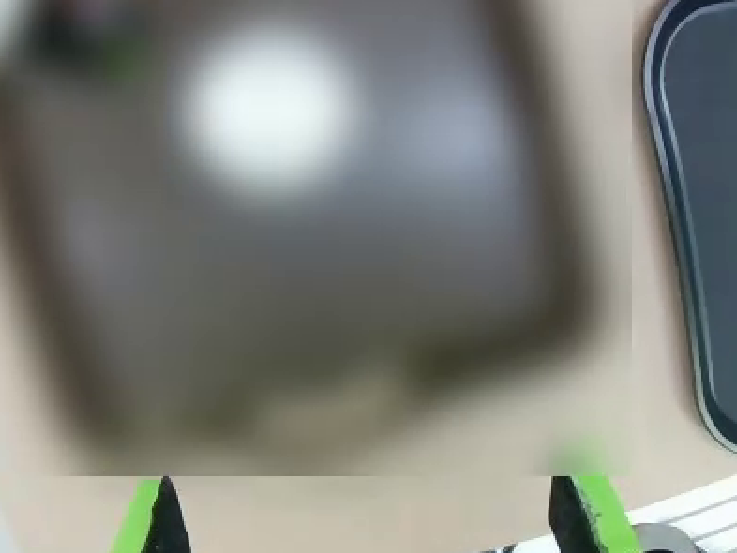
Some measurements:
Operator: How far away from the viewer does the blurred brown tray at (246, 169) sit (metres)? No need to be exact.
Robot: 0.33 m
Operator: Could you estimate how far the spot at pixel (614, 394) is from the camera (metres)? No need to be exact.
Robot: 0.35 m
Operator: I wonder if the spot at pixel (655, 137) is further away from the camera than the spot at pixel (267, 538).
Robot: No
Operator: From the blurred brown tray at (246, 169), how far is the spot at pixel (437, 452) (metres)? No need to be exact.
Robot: 0.18 m
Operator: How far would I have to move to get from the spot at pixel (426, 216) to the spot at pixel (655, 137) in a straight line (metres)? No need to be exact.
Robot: 0.12 m
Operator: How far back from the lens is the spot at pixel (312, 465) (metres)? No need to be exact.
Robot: 0.36 m
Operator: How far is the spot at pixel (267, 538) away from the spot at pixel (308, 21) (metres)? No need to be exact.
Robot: 0.28 m
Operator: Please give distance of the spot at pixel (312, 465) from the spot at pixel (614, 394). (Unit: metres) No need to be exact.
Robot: 0.17 m
